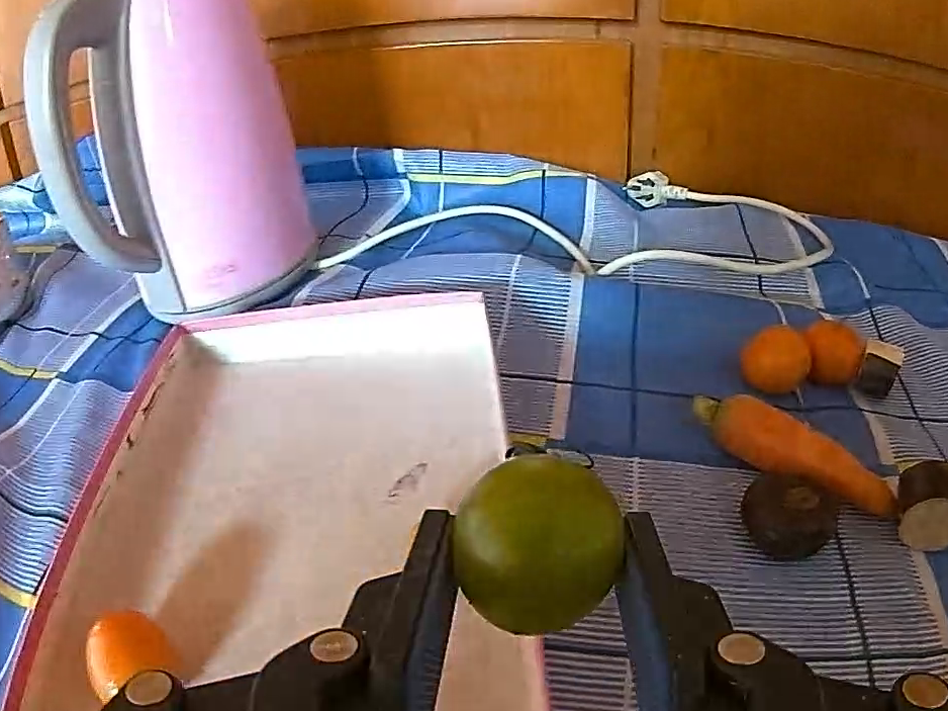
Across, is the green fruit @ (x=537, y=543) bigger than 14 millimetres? Yes.
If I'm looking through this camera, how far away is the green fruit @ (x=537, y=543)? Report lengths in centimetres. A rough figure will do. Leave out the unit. 10
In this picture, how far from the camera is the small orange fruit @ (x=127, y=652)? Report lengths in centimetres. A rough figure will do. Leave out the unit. 16
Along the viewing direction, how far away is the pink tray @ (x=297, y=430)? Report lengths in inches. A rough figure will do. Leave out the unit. 11
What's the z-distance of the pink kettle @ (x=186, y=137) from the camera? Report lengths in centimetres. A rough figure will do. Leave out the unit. 31
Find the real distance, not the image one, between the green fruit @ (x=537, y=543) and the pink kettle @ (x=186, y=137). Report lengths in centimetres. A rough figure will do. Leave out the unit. 33
